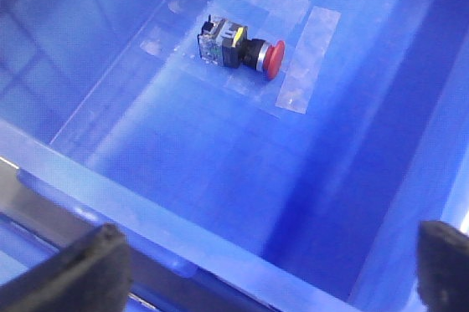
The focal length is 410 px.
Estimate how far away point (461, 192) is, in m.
0.20
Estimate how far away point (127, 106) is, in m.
0.41
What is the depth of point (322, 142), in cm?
38.8
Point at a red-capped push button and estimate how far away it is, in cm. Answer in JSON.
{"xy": [276, 53], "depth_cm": 39.4}
